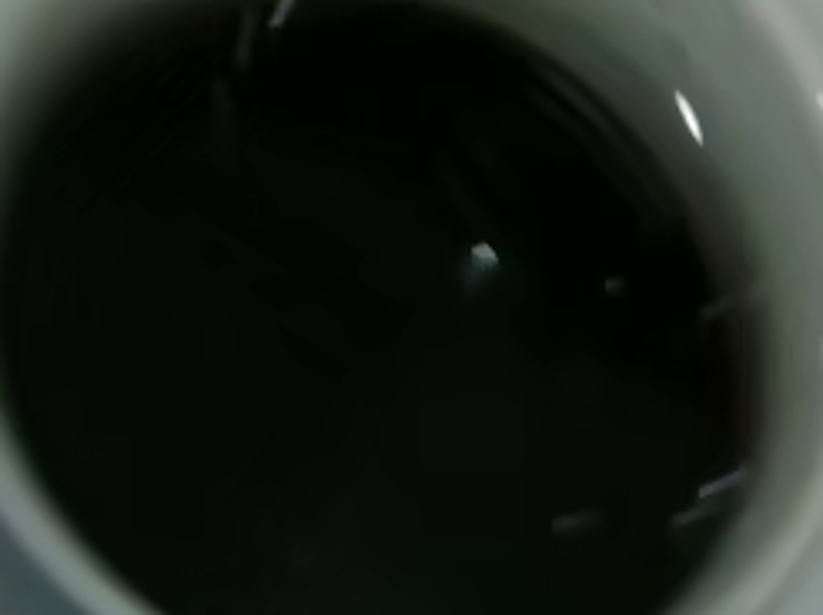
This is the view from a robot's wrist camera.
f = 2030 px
width of the coffee? Roughly is fine.
Answer:
about 0.11 m
